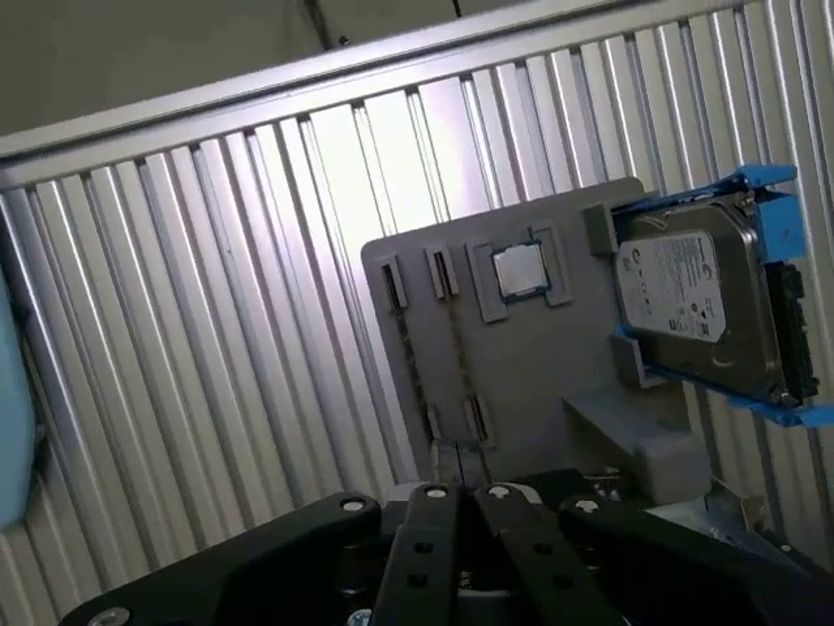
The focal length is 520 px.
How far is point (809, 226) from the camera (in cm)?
37.4
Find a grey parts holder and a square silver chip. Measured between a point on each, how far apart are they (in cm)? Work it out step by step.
Grey parts holder: pixel (497, 307), depth ≈ 35.7 cm
Square silver chip: pixel (519, 264), depth ≈ 35.2 cm
Offset in the image plane ≈ 3.3 cm
Depth offset = 35.7 - 35.2 = 0.5 cm
Distance = √(offset in the image plane² + depth offset²) = √(3.3² + 0.5²) = 3.3 cm
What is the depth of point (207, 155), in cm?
35.7
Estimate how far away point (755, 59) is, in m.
0.361
